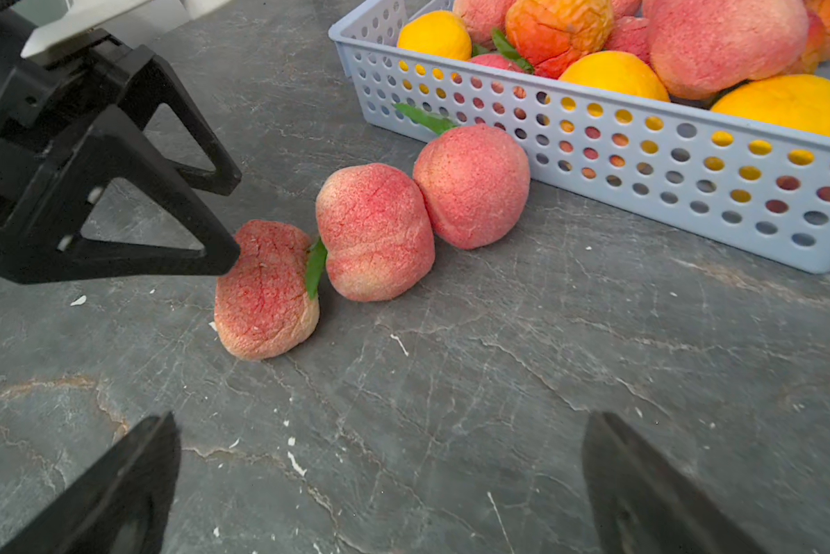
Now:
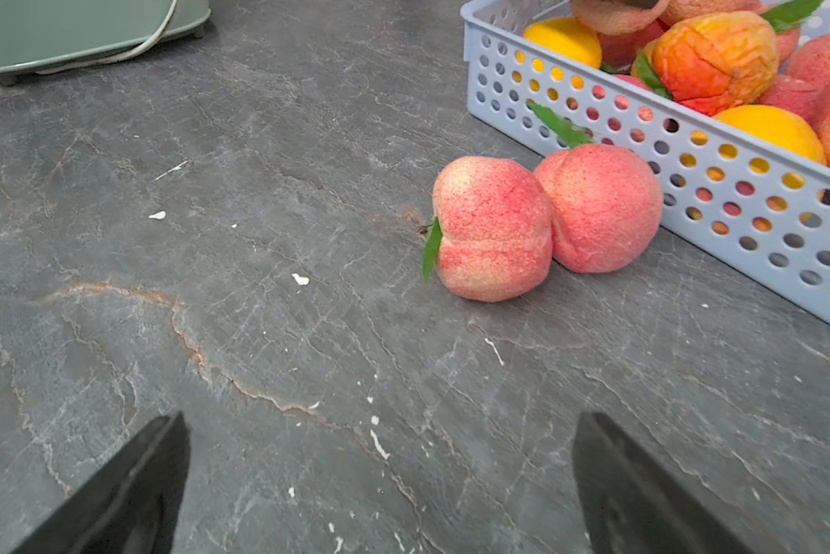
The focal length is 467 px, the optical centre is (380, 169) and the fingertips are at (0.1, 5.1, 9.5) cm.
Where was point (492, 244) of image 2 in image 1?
[365, 246]
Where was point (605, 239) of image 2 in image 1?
[478, 213]
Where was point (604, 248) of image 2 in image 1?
[480, 221]
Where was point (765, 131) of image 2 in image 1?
[599, 76]
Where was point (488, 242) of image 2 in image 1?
[361, 246]
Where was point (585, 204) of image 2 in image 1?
[453, 185]
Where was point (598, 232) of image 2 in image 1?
[470, 208]
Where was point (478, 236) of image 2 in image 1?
[350, 243]
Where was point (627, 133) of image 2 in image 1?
[491, 108]
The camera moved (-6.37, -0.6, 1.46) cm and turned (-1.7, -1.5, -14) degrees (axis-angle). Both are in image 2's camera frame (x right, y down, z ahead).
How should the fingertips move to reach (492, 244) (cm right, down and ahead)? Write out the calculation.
In image 1: (365, 246)
Lens distortion: small
With the camera's turn undone = (365, 246) rotated by (1.7, 1.5, 14) degrees = (361, 228)
Parallax in x = 361 − 492 = -131 px
Pixels from centre = 361 − 380 = -19 px
Depth = (focal length × move right − pixels from centre × move ahead) ÷ parallax = (467 × (-6.37) − (-19) × 1.46) ÷ (-131) = (-2974.79 − (-27.74)) ÷ (-131) = -2947.05 ÷ (-131) = 22.5 cm
Right of the camera ≈ 5.4 cm
Down from the camera ≈ 3.4 cm
Offset = (right, down, depth) − fingertips = (5.4, 3.4, 22.5) − (0.1, 5.1, 9.5) = (5.3, -1.7, 13.0) cm
Between the fingers? no
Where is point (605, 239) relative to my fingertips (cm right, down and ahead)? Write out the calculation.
In image 1: (478, 213)
Lens distortion: small
With the camera's turn undone = (478, 213) rotated by (1.7, 1.5, 14) degrees = (478, 223)
Parallax in x = 478 − 605 = -127 px
Pixels from centre = 478 − 380 = 98 px
Depth = (focal length × move right − pixels from centre × move ahead) ÷ parallax = (467 × (-6.37) − 98 × 1.46) ÷ (-127) = (-2974.79 − 143.08) ÷ (-127) = -3117.87 ÷ (-127) = 24.6 cm
Right of the camera ≈ 11.8 cm
Down from the camera ≈ 3.4 cm
Offset = (right, down, depth) − fingertips = (11.8, 3.4, 24.6) − (0.1, 5.1, 9.5) = (11.7, -1.7, 15.1) cm
Between the fingers? no
